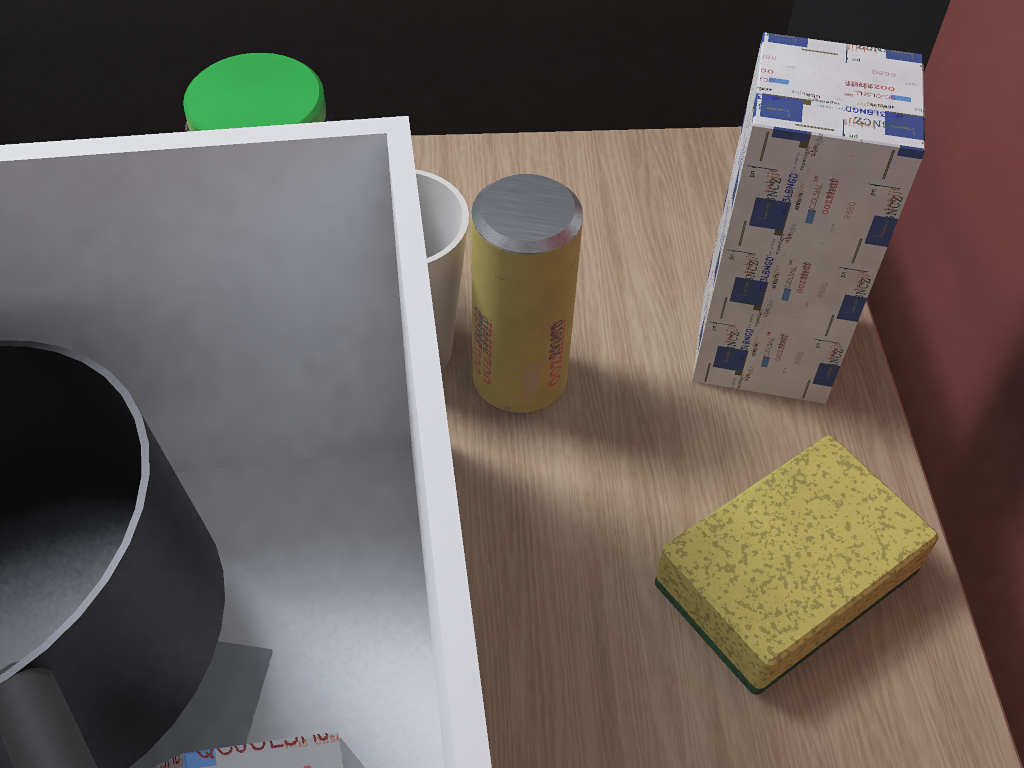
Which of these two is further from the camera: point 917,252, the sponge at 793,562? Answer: Point 917,252.
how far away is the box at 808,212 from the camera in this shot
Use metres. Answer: Approximately 0.549 m.
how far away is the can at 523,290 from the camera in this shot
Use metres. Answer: Approximately 0.562 m.
